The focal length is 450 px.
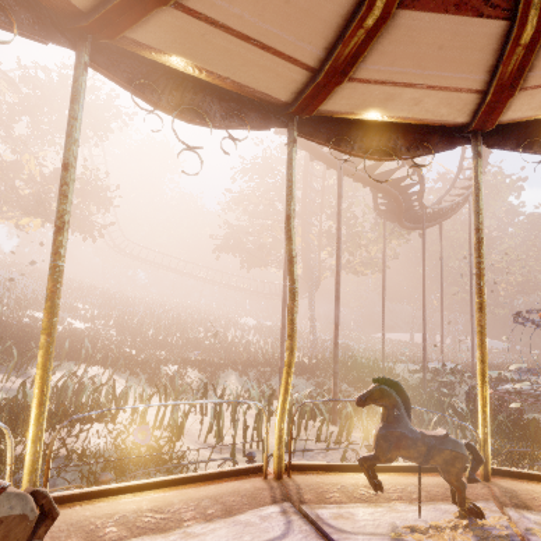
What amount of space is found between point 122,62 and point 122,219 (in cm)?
6067

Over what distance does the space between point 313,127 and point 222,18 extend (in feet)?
5.86

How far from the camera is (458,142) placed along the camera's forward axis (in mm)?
4700

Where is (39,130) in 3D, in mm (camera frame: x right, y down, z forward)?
(-13492, -8259, 27399)

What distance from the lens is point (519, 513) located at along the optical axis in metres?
3.41

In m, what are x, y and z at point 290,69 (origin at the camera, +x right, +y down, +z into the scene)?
(0.18, -1.63, 3.61)

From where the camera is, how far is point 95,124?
29429mm

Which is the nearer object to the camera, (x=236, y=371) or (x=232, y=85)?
(x=232, y=85)

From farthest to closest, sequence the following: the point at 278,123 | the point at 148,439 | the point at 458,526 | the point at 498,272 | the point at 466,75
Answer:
the point at 498,272 → the point at 148,439 → the point at 278,123 → the point at 466,75 → the point at 458,526

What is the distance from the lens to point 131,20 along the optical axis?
313 centimetres

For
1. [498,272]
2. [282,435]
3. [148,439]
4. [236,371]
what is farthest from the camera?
[498,272]

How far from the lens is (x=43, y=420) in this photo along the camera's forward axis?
9.94 ft

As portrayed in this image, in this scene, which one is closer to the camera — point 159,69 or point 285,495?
point 285,495

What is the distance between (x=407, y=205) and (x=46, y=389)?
62.1ft

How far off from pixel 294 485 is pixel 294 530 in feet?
2.47

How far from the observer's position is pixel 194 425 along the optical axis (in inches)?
440

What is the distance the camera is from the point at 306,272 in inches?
1435

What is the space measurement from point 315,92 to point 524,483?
398 centimetres

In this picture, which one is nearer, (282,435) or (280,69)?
(280,69)

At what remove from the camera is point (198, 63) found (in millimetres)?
3676

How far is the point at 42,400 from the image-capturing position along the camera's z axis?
303 centimetres

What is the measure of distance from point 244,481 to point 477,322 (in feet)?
8.55

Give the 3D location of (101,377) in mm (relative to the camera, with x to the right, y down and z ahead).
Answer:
(-6464, 4129, 17697)
